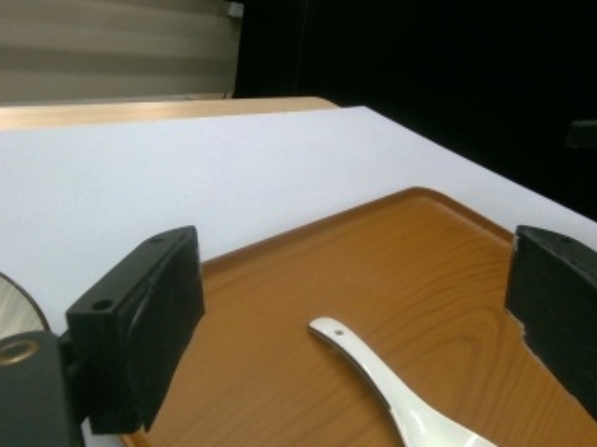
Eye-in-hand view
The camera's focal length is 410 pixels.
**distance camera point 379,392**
About 200 mm

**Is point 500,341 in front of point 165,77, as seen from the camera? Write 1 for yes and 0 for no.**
1

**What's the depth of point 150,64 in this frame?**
About 1508 mm

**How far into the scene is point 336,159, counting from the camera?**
About 479 mm

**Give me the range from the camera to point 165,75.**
About 1576 mm

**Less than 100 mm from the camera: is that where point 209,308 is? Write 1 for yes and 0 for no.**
0

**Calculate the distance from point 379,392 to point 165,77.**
About 1625 mm

